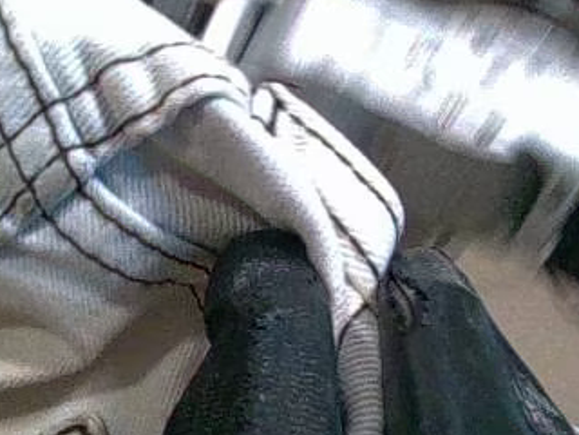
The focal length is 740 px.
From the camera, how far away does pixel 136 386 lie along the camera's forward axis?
0.327 ft

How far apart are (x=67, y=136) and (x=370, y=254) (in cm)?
3.8

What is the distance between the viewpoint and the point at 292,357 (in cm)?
6.8

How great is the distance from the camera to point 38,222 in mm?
90

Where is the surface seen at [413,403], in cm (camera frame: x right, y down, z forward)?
(1.2, 1.7, 6.7)

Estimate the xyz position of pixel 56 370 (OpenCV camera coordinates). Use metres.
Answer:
(-0.032, 0.021, 0.099)

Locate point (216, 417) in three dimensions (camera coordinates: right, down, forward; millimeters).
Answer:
(-6, 18, 64)

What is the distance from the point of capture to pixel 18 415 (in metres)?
0.102

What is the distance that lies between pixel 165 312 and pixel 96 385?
0.016 m

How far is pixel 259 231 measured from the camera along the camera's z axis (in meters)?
0.086

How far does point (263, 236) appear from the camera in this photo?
8.5cm

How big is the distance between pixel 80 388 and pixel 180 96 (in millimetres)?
45

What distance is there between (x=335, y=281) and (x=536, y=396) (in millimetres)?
24

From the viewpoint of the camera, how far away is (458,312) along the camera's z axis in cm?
7.6

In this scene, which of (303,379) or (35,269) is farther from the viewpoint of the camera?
(35,269)

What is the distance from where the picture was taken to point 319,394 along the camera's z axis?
66mm

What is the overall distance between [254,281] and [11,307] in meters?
0.040

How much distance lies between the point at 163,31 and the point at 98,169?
0.061 ft

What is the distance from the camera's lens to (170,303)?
96 mm
